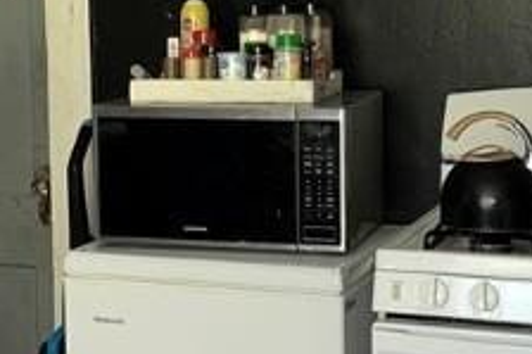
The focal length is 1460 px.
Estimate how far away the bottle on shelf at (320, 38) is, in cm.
314.6
